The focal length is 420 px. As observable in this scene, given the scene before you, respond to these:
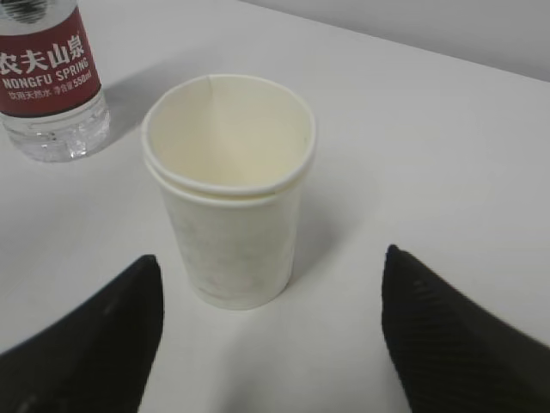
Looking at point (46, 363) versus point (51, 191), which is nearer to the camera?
point (46, 363)

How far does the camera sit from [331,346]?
18.2 cm

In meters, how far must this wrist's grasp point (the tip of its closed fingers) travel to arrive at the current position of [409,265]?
0.04

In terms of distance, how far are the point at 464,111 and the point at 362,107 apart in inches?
3.10

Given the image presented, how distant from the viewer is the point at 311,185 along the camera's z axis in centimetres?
26.3

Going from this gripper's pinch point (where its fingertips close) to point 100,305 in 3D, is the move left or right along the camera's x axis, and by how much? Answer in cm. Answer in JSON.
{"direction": "left", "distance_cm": 3.6}

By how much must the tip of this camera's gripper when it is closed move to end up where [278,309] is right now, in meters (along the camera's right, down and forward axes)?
(0.002, 0.029, 0.075)

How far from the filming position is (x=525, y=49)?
39.1 centimetres

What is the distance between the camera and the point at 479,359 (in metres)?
0.07

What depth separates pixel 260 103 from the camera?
7.49 inches

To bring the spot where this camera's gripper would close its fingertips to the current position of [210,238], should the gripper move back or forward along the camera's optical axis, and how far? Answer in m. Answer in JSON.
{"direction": "forward", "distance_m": 0.032}

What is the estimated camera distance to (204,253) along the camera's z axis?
0.16m

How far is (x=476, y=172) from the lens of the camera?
0.27m

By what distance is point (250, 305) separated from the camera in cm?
19.4

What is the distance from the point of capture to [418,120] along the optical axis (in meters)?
0.32

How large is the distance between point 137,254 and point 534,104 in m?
0.32

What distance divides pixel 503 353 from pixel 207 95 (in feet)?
0.50

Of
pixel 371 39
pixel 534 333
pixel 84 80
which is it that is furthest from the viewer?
pixel 371 39

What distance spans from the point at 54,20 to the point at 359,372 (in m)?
0.24

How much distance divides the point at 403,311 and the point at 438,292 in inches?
0.55

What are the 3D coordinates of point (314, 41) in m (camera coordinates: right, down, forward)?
(0.039, -0.152, 0.430)

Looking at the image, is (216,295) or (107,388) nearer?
(107,388)

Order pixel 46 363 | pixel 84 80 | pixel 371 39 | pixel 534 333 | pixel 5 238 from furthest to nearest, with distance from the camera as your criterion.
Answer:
pixel 371 39 > pixel 84 80 > pixel 5 238 > pixel 534 333 > pixel 46 363

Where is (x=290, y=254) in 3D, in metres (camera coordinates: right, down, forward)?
(0.006, 0.028, 0.187)

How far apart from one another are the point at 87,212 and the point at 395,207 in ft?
0.59

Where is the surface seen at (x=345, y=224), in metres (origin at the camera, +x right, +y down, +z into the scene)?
(0.038, 0.019, 0.237)
